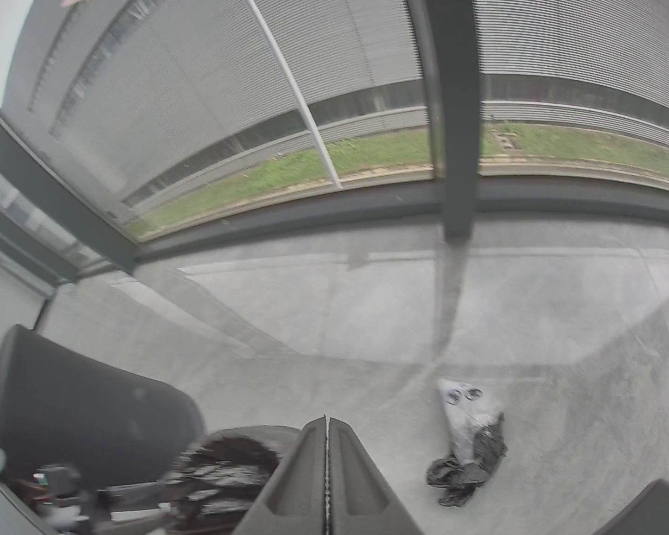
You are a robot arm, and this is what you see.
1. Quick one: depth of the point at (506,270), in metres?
0.45 metres
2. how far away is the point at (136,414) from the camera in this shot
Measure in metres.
0.30 metres
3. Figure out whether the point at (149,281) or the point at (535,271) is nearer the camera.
the point at (535,271)
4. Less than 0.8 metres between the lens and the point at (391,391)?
yes
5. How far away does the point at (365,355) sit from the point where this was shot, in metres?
0.45 metres
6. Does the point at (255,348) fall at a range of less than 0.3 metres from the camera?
no
